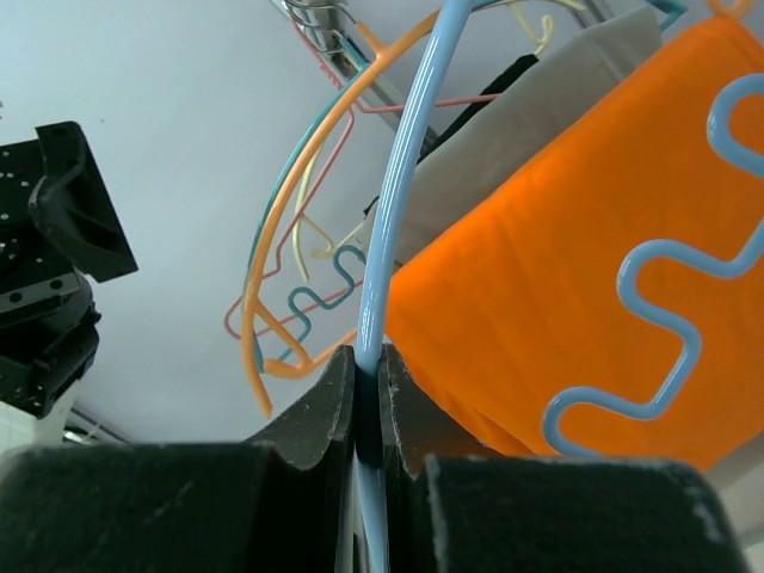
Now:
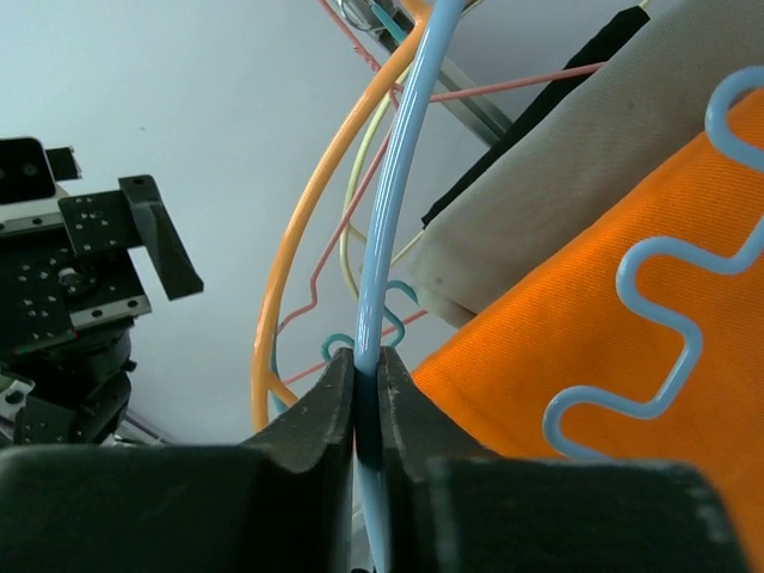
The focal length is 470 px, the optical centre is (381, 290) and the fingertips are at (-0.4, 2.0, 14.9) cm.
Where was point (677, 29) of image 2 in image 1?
[547, 74]
